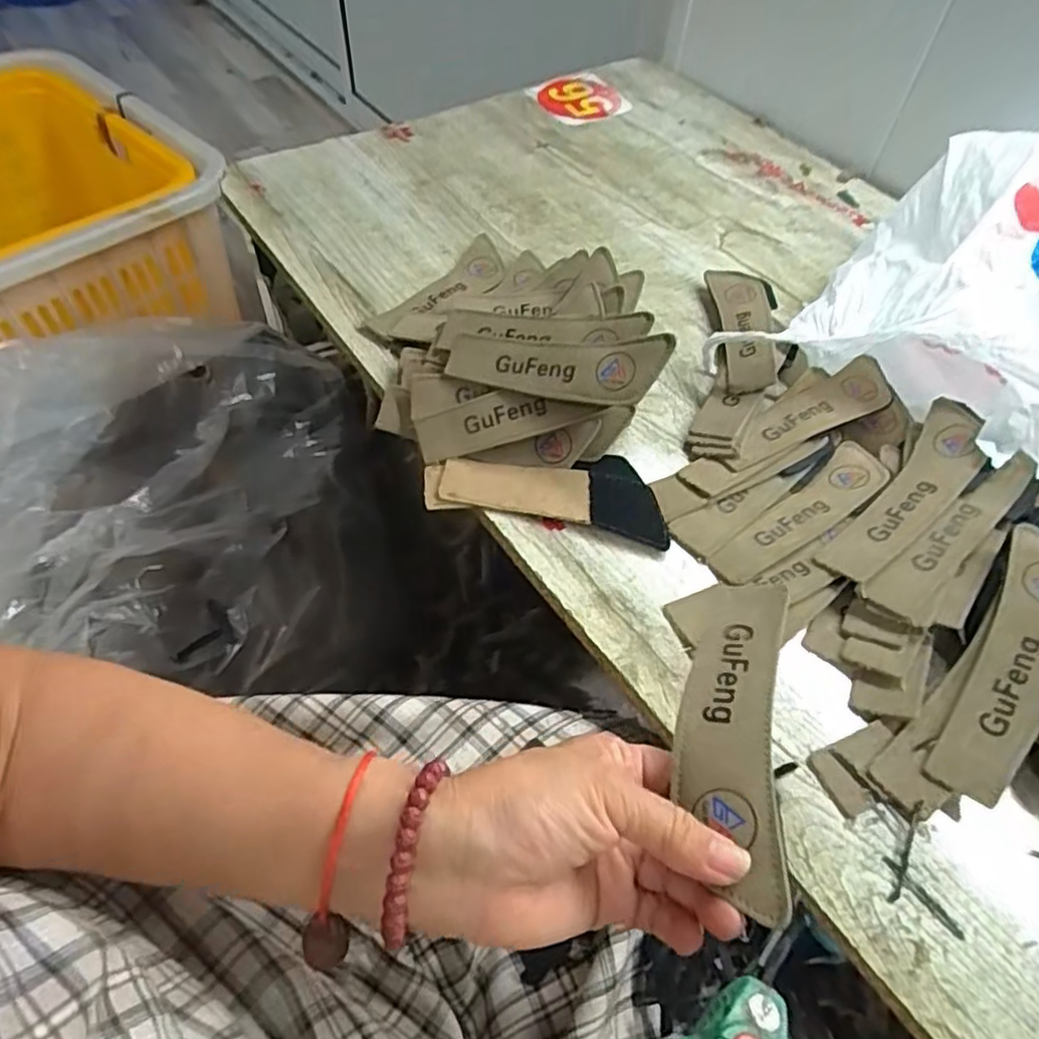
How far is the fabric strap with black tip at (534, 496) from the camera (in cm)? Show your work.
Endpoints: (425, 470), (666, 522)
Physical size: about 16.9 cm
Size in the image = sqrt((666 - 425)^2 + (522 - 470)^2) = 247 px
Focal length: about 680 px
Distance = focal length * physical size / size in the image = 680 * 16.9 / 247 = 46.5 cm
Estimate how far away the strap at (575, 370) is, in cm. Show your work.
Endpoints: (445, 371), (663, 370)
Physical size: about 14.7 cm
Size in the image = sqrt((663 - 445)^2 + (371 - 370)^2) = 218 px
Distance = focal length * physical size / size in the image = 680 * 14.7 / 218 = 45.9 cm
